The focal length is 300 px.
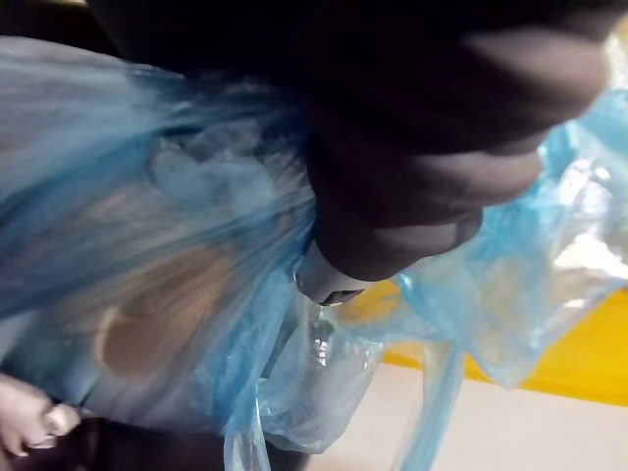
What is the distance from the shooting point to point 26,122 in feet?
0.271

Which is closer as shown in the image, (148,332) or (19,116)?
(19,116)

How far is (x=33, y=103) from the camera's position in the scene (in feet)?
0.266

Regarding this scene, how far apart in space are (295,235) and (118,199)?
57 millimetres

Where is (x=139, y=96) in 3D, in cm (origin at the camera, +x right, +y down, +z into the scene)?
(-5.0, -4.0, 8.1)

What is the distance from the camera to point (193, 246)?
0.099 meters

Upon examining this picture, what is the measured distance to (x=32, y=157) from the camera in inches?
3.40

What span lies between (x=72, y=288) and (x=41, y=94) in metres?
0.062

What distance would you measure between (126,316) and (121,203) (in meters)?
0.043

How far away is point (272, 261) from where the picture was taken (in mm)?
99

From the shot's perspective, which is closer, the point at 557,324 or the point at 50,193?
the point at 50,193

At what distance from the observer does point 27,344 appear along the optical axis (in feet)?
0.363

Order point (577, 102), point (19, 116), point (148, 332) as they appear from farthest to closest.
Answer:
point (148, 332) → point (19, 116) → point (577, 102)

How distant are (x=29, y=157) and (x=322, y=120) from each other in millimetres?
90

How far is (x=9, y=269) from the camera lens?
9.7cm

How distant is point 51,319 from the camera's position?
0.353ft

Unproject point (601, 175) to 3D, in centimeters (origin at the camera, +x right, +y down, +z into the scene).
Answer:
(10.1, -2.5, 10.6)

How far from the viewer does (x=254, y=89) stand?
79 millimetres

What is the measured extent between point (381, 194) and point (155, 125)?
0.069m

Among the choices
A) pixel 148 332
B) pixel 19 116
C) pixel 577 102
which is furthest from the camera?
pixel 148 332

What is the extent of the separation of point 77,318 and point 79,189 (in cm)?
4.9

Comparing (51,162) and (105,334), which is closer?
(51,162)

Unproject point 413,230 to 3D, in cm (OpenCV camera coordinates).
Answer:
(2.1, -0.3, 6.7)
